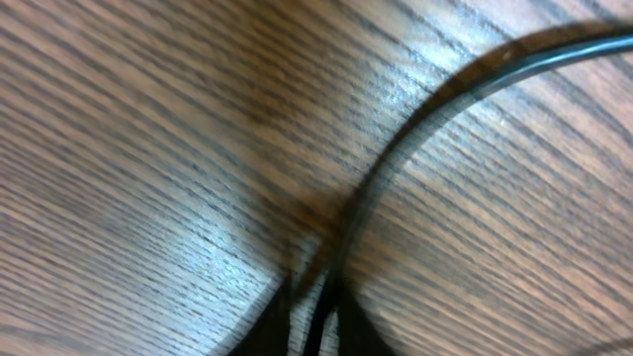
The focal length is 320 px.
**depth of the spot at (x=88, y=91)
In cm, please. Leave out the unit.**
7.7

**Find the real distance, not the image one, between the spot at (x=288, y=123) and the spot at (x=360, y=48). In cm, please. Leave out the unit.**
2.4

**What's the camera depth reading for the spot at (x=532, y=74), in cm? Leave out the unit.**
7.3

